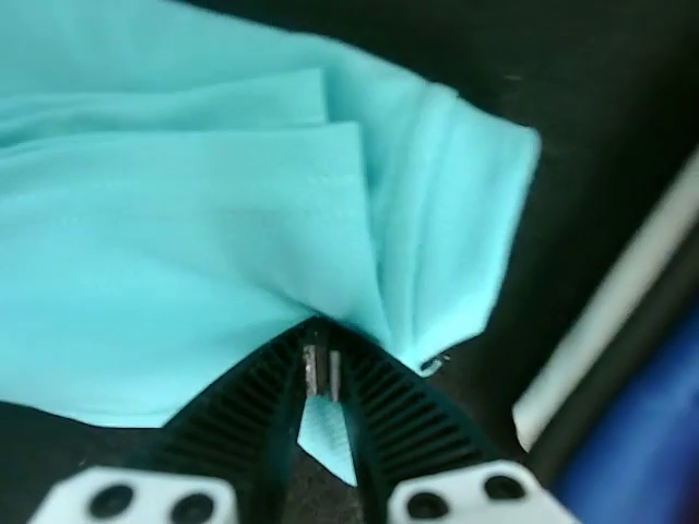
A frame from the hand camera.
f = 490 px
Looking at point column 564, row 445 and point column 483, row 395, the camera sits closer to point column 564, row 445.
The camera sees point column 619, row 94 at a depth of 13.2 cm.
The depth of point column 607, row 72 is 13.0 cm.
